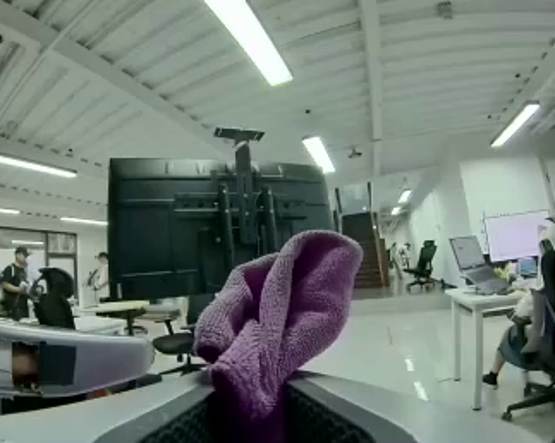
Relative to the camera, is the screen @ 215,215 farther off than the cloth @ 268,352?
yep
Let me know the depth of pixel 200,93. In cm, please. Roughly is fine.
246 centimeters
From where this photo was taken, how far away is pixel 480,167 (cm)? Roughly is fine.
349 centimeters
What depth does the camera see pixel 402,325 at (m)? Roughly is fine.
3.53 meters
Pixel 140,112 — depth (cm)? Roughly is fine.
257 centimeters
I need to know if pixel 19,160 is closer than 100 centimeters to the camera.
nope
